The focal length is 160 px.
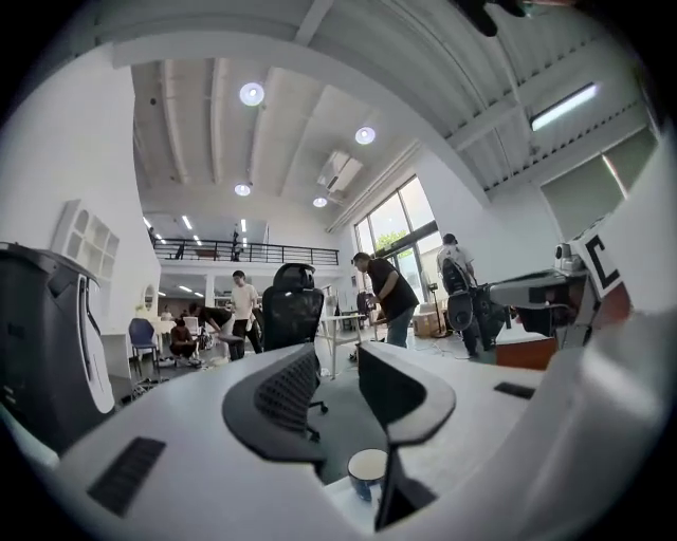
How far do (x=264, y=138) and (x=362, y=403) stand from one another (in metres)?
6.479

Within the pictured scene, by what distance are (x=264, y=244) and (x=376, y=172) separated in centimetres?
482.1

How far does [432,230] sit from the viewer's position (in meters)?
3.920

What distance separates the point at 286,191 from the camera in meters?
6.219

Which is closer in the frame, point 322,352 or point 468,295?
point 468,295

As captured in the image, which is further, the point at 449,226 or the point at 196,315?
the point at 449,226

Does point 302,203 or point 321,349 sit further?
point 302,203

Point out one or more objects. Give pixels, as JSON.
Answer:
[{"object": "cup", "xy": [367, 470]}]

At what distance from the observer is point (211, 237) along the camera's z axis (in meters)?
4.966

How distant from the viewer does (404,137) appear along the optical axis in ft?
12.778

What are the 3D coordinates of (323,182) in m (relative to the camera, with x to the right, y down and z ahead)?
(-0.452, -2.911, 5.072)

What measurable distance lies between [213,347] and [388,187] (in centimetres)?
742.7

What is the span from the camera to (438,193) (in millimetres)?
3468

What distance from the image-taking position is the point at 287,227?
6.432 meters

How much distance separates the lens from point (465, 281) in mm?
1584

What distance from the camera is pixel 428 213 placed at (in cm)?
403.3

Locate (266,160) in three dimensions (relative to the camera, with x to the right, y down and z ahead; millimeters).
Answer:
(-2475, -3781, 4735)

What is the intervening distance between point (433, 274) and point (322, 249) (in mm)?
4539
